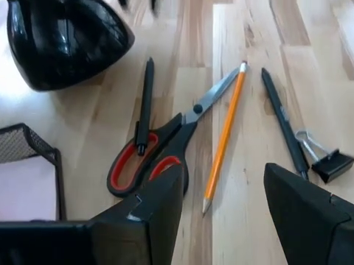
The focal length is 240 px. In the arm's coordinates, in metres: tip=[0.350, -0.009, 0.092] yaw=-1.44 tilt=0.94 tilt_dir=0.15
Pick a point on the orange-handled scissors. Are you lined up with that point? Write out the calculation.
Orange-handled scissors: at (155, 150)
Going straight down, the gripper lands at: (222, 229)
Gap right in the picture ≈ -0.062 m
Gap up in the picture ≈ 0.071 m
Picture right, in the arm's axes = (cos(yaw), sin(yaw)) = (cos(-1.44), sin(-1.44)) = (0.130, -0.991)
Picture up, in the arm's axes = (-sin(yaw), cos(yaw)) = (0.991, 0.130)
Move = gap right × picture right + gap up × picture up = -0.062 × (0.130, -0.991) + 0.071 × (0.991, 0.130) = (0.062, 0.071) m
Goal = tip + move = (0.350, -0.009) + (0.062, 0.071) = (0.412, 0.062) m
Length of the move = √(0.062² + 0.071²) = 0.094 m
Lined up (within 0.02 m)? 0.094 ≥ 0.02, so no
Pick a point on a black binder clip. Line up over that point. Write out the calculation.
Black binder clip: at (328, 161)
Going straight down, the gripper lands at: (222, 229)
Gap right in the picture ≈ 0.100 m
Gap up in the picture ≈ 0.058 m
Picture right, in the arm's axes = (cos(yaw), sin(yaw)) = (cos(-1.44), sin(-1.44)) = (0.130, -0.991)
Picture up, in the arm's axes = (-sin(yaw), cos(yaw)) = (0.991, 0.130)
Move = gap right × picture right + gap up × picture up = 0.100 × (0.130, -0.991) + 0.058 × (0.991, 0.130) = (0.070, -0.092) m
Goal = tip + move = (0.350, -0.009) + (0.070, -0.092) = (0.420, -0.101) m
Length of the move = √(0.070² + (-0.092)²) = 0.116 m
Lined up before the move (within 0.02 m)? 0.116 ≥ 0.02, so no
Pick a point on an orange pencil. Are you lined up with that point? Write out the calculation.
Orange pencil: at (224, 140)
Going straight down, the gripper lands at: (222, 229)
Gap right in the picture ≈ 0.005 m
Gap up in the picture ≈ 0.084 m
Picture right, in the arm's axes = (cos(yaw), sin(yaw)) = (cos(-1.44), sin(-1.44)) = (0.130, -0.991)
Picture up, in the arm's axes = (-sin(yaw), cos(yaw)) = (0.991, 0.130)
Move = gap right × picture right + gap up × picture up = 0.005 × (0.130, -0.991) + 0.084 × (0.991, 0.130) = (0.084, 0.006) m
Goal = tip + move = (0.350, -0.009) + (0.084, 0.006) = (0.434, -0.003) m
Length of the move = √(0.084² + 0.006²) = 0.084 m
Lined up (within 0.02 m)? 0.084 ≥ 0.02, so no
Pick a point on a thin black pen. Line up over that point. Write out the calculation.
Thin black pen: at (145, 104)
Going straight down, the gripper lands at: (222, 229)
Gap right in the picture ≈ -0.080 m
Gap up in the picture ≈ 0.128 m
Picture right, in the arm's axes = (cos(yaw), sin(yaw)) = (cos(-1.44), sin(-1.44)) = (0.130, -0.991)
Picture up, in the arm's axes = (-sin(yaw), cos(yaw)) = (0.991, 0.130)
Move = gap right × picture right + gap up × picture up = -0.080 × (0.130, -0.991) + 0.128 × (0.991, 0.130) = (0.116, 0.096) m
Goal = tip + move = (0.350, -0.009) + (0.116, 0.096) = (0.466, 0.087) m
Length of the move = √(0.116² + 0.096²) = 0.151 m
Lined up before the move (within 0.02 m)? 0.151 ≥ 0.02, so no
